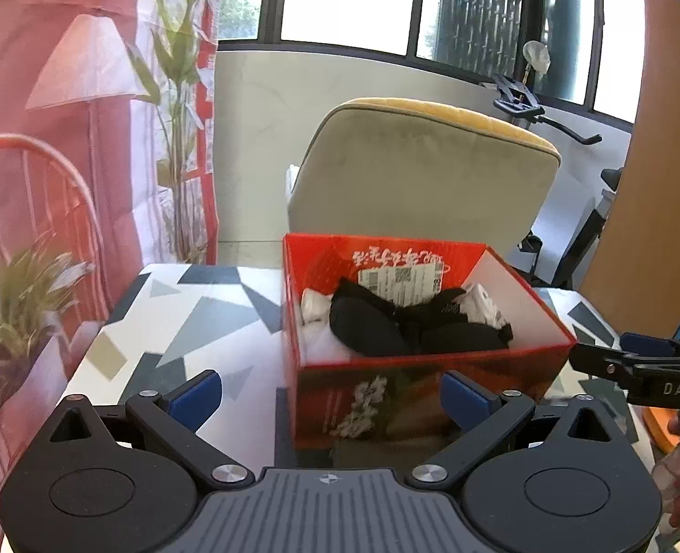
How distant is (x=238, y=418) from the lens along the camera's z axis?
33.0 centimetres

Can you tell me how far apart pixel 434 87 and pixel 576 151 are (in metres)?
0.778

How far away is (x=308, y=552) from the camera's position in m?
0.038

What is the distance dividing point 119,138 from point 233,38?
137.1 centimetres

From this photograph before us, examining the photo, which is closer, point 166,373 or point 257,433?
point 257,433

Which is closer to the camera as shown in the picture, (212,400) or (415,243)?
(212,400)

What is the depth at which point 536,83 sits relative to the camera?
1.546 metres

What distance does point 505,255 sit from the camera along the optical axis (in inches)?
25.89

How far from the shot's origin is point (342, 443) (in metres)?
0.292

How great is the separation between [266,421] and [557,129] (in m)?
1.736

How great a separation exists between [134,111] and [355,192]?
382 mm

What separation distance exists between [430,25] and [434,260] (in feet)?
5.594

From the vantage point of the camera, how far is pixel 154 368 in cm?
36.5

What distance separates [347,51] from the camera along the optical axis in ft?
4.747

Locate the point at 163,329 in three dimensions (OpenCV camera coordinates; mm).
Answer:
(-248, 72, 427)

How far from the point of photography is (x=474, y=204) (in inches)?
19.89

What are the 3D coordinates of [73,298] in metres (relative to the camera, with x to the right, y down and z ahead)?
(-0.349, 0.023, 0.344)

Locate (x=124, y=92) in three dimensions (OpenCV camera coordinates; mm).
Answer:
(-318, -281, 377)

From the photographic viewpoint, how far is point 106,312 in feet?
1.438

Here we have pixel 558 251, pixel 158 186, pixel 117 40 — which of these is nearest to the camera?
pixel 117 40

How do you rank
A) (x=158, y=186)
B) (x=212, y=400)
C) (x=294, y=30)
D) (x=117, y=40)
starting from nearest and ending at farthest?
(x=212, y=400) < (x=117, y=40) < (x=158, y=186) < (x=294, y=30)

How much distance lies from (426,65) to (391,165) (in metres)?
1.497
